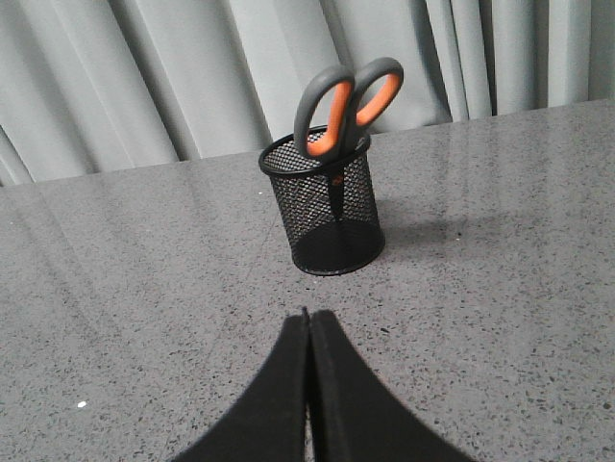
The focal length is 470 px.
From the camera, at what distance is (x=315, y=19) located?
57.8 centimetres

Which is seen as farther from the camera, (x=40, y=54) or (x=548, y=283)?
(x=40, y=54)

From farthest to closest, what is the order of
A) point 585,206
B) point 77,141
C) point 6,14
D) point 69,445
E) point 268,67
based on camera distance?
point 77,141 > point 6,14 > point 268,67 > point 585,206 > point 69,445

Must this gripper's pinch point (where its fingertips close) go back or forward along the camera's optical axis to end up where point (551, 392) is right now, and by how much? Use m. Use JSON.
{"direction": "forward", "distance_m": 0.130}

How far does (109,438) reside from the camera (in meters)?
0.289

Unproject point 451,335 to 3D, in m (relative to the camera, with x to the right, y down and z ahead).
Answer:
(0.088, 0.072, 0.296)

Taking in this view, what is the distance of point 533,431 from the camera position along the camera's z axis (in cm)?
23.2

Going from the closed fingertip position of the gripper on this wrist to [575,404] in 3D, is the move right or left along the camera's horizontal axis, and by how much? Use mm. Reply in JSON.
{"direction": "right", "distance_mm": 132}

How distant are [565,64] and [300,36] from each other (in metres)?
0.316

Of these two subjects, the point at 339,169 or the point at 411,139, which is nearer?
the point at 339,169

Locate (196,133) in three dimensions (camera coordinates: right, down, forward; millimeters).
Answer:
(-167, -128, 688)

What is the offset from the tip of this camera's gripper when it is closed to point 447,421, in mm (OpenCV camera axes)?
(70, 72, 130)

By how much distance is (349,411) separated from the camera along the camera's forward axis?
72mm

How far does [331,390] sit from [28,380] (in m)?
0.360

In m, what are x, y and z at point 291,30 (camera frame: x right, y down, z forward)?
(-0.024, -0.232, 0.577)

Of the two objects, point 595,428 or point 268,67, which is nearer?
point 595,428

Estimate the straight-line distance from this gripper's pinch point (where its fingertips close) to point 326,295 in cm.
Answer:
24.3

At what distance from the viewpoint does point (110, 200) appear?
636mm

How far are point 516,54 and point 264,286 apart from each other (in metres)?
0.424

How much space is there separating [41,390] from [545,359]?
33.6 centimetres

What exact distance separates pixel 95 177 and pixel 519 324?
654mm

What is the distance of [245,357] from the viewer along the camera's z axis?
0.321 meters

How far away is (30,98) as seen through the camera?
0.711 meters

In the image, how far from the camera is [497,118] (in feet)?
1.845

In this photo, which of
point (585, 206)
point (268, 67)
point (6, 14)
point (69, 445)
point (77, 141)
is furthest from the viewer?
point (77, 141)

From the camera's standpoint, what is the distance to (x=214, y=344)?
340mm

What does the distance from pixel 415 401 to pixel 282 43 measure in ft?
1.542
